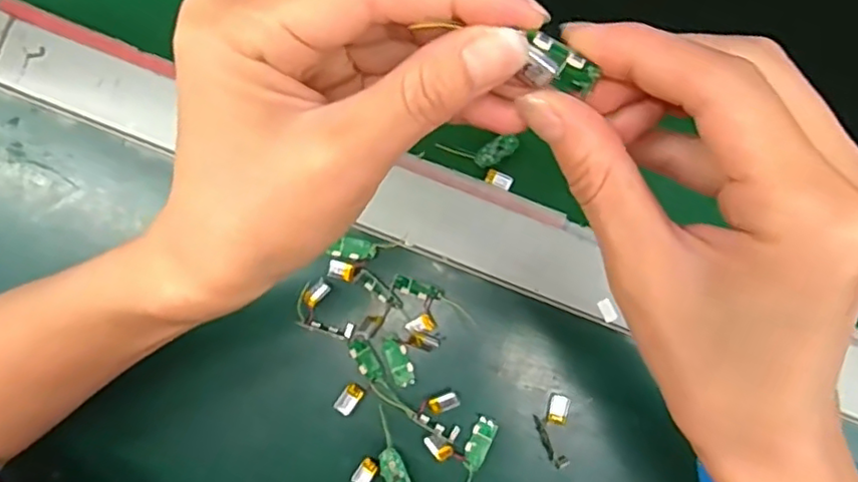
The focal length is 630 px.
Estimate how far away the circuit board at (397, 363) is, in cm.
34.2
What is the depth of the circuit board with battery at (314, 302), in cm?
33.8
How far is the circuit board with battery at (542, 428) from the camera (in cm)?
34.1
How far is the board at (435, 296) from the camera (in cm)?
34.7
